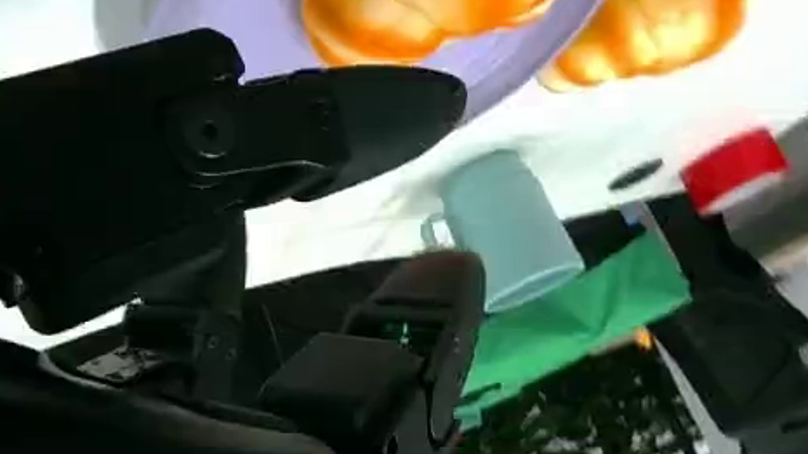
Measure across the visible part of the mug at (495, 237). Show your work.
Real span ≈ 11.4 cm
Endpoints: (457, 169), (531, 299)
Span in pixels = √((531 − 457)² + (299 − 169)²) = 150 px
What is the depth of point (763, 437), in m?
1.289
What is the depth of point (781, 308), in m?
1.299
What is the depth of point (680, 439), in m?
4.272
